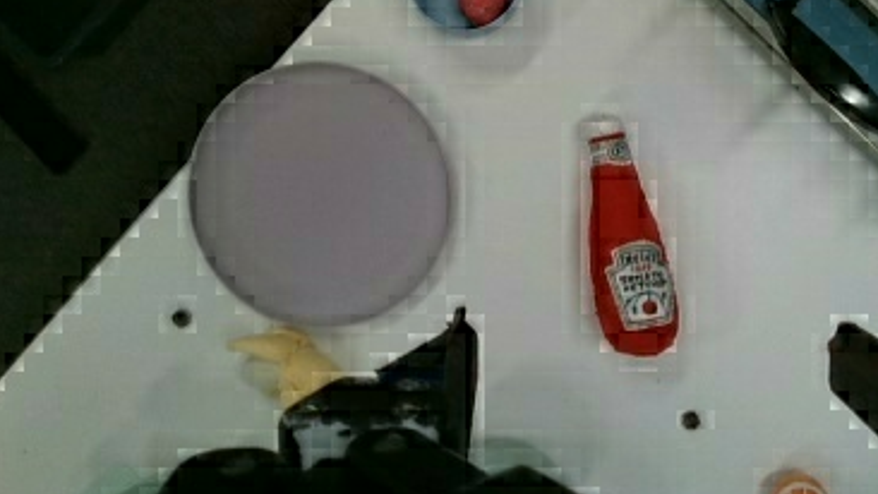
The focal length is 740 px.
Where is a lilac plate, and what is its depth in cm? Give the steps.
Pixel: (320, 173)
Edges: (319, 63), (319, 322)
Apparent size = 322 - 63 = 259 px
Physical size ~ 22.2 cm
Depth = focal length * physical size / apparent size = 740 * 22.2 / 259 = 63.4 cm
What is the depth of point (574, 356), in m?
0.636
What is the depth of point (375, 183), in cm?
63.2
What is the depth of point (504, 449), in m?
0.630
